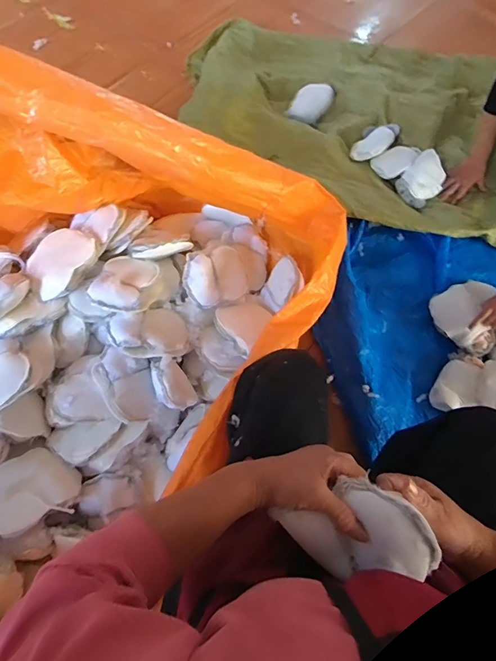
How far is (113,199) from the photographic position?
3.270 feet

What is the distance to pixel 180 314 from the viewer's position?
3.152ft

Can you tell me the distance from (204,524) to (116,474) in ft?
1.66

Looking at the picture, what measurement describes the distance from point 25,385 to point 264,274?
2.041 ft

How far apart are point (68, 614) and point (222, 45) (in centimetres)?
166.7

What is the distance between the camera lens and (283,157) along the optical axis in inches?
50.07

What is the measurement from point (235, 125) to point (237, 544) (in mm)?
1240

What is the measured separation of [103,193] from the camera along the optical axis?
0.98 metres

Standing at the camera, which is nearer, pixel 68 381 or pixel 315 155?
pixel 68 381

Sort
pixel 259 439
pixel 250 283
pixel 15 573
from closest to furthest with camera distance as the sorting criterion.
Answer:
pixel 259 439
pixel 15 573
pixel 250 283

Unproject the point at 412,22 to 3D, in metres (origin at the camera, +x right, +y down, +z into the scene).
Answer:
(0.759, -1.420, 1.853)

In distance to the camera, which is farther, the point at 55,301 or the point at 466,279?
the point at 466,279

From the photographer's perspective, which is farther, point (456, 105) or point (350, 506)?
point (456, 105)

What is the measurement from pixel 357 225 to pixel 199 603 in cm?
100.9

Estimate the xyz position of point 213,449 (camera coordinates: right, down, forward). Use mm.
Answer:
(-56, 196, 664)

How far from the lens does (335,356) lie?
3.358 ft

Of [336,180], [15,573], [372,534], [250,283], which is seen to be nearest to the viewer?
[372,534]

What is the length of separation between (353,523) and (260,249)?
2.615 ft

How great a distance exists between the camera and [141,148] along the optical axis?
0.72 m

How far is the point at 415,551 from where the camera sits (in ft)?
1.22

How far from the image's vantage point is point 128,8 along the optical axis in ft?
4.96

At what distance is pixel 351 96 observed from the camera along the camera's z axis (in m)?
1.40

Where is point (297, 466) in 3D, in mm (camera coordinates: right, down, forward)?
(52, 141, 418)
